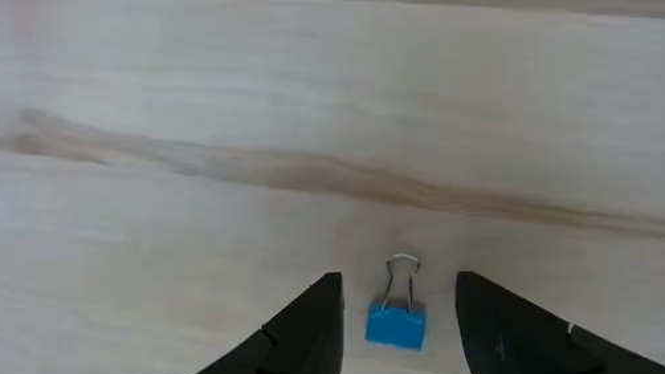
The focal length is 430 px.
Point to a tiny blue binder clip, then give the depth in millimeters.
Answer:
[396, 325], 110 millimeters

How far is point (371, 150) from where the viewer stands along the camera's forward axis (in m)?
0.11

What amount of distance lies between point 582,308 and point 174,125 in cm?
11.6

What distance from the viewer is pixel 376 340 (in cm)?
11.2

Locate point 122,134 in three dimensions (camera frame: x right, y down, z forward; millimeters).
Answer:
(-60, -15, 128)

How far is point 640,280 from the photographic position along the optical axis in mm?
94

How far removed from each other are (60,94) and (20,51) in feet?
0.06

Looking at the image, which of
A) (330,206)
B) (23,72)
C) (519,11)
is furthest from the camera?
(23,72)

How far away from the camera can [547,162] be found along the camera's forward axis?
0.10m

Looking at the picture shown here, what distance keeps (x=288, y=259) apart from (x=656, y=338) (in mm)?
94

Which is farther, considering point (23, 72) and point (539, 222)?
point (23, 72)

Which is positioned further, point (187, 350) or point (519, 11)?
point (187, 350)

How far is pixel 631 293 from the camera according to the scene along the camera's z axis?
9.5cm

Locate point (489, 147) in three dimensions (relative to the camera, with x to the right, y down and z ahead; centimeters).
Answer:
(3.7, -0.9, 9.8)

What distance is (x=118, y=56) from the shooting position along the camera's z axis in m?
0.12

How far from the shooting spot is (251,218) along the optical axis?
0.12 m

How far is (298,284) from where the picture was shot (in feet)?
0.40

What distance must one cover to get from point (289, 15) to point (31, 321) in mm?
141
